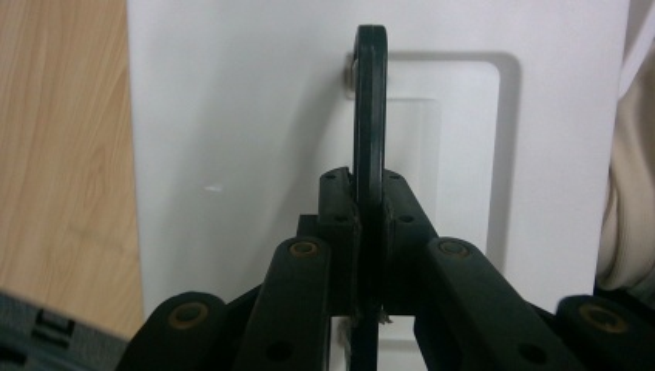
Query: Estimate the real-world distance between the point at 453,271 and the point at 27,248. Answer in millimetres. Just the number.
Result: 405
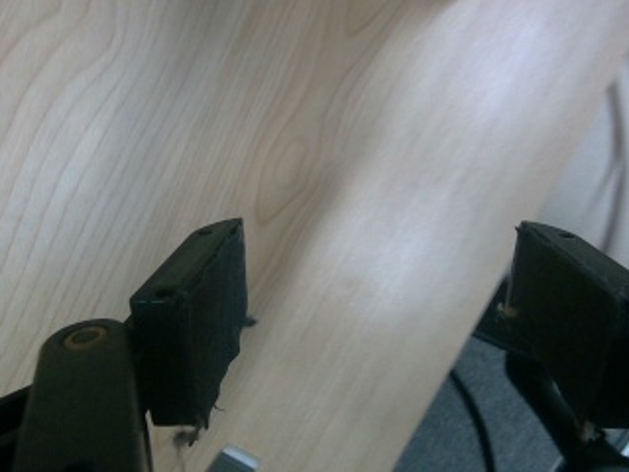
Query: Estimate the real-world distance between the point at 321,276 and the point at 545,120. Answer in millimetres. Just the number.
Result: 136
